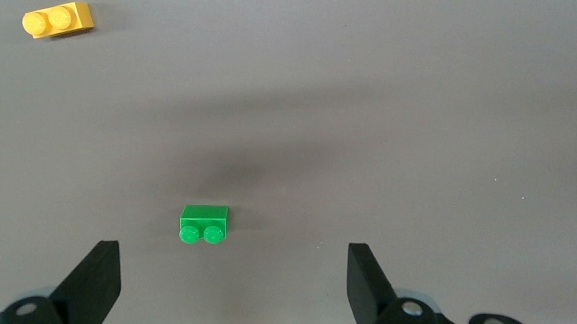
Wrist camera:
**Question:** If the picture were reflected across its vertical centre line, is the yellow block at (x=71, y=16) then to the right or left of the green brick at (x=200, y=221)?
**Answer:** right

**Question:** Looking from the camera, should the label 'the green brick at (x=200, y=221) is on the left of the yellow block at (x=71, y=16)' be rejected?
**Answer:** yes

